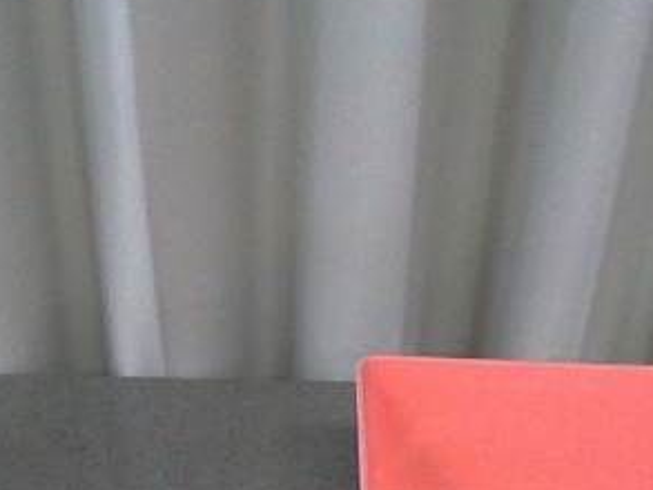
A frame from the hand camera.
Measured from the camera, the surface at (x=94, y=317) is seven hundred forty-eight millimetres away.
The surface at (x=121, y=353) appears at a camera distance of seven hundred thirty millimetres.
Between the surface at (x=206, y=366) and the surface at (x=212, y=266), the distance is ninety-one millimetres.
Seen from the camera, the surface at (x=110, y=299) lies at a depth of seven hundred seventeen millimetres.
